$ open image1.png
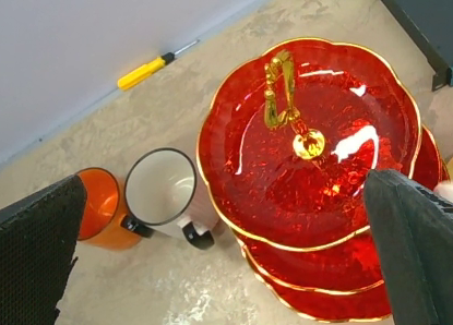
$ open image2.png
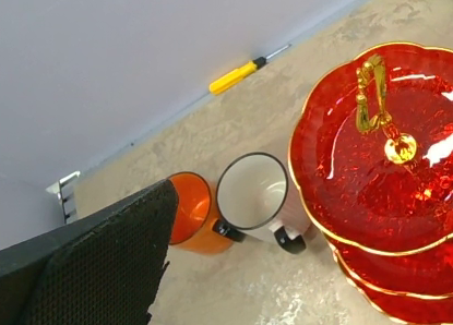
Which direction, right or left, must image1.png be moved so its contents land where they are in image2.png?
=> Right.
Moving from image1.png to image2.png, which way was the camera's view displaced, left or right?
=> Left.
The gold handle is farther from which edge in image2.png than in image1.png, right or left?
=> Left.
